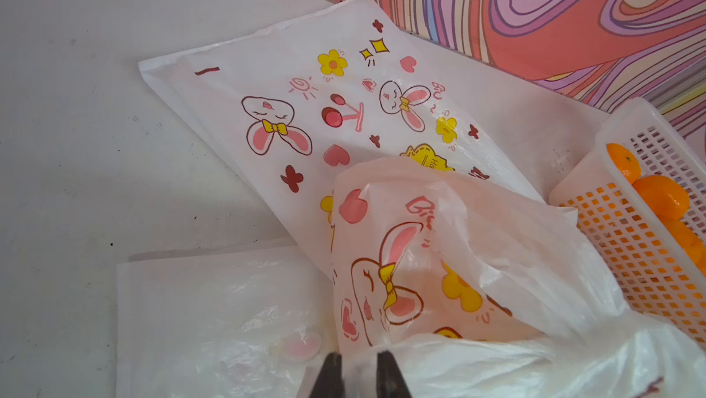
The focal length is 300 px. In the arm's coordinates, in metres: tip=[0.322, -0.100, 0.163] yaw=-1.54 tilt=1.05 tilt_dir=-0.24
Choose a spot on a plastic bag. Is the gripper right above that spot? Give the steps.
Plastic bag: at (226, 326)
Where the gripper would land: (358, 371)
Error right in the image ≈ -0.036 m
Error up in the image ≈ 0.032 m
Image right, in the arm's axes = (cos(yaw), sin(yaw)) = (cos(-1.54), sin(-1.54)) = (0.031, -1.000)
Image up, in the arm's axes = (-sin(yaw), cos(yaw)) = (1.000, 0.031)
Move = error right × image right + error up × image up = -0.036 × (0.031, -1.000) + 0.032 × (1.000, 0.031) = (0.031, 0.037) m
Target = tip + move = (0.322, -0.100) + (0.031, 0.037) = (0.353, -0.063) m
Length of the move = √(0.031² + 0.037²) = 0.048 m
Lined up (within 0.02 m)? 0.048 ≥ 0.02, so no
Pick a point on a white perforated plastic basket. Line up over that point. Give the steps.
White perforated plastic basket: at (665, 285)
Where the gripper would land: (358, 371)
Error right in the image ≈ 0.421 m
Error up in the image ≈ 0.088 m
Image right, in the arm's axes = (cos(yaw), sin(yaw)) = (cos(-1.54), sin(-1.54)) = (0.031, -1.000)
Image up, in the arm's axes = (-sin(yaw), cos(yaw)) = (1.000, 0.031)
Move = error right × image right + error up × image up = 0.421 × (0.031, -1.000) + 0.088 × (1.000, 0.031) = (0.101, -0.418) m
Target = tip + move = (0.322, -0.100) + (0.101, -0.418) = (0.423, -0.518) m
Length of the move = √(0.101² + (-0.418)²) = 0.430 m
Lined up to begin with (within 0.02 m)? 0.430 ≥ 0.02, so no
